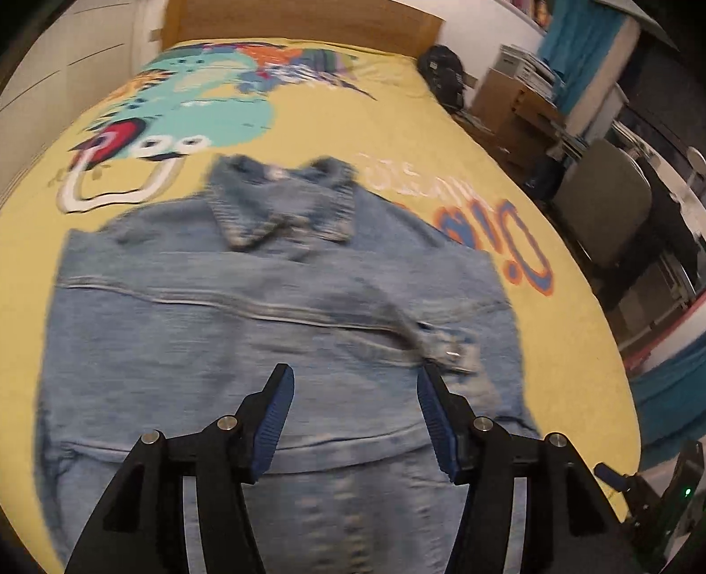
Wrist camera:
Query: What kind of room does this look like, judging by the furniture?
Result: It looks like a bedroom.
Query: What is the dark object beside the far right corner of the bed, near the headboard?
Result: It looks like a black backpack.
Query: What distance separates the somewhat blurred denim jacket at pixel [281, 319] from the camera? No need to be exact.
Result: Around 8 in
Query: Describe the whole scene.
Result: A blue denim garment with a collar is spread out, partly folded, on a bed with a yellow sheet printed with colorful cartoon designs. Two black gripper fingers reach in from the bottom of the picture. A chair, some brown boxes or furniture, a dark backpack and teal curtains are in the background on the right.
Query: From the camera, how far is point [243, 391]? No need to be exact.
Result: Around 7 in
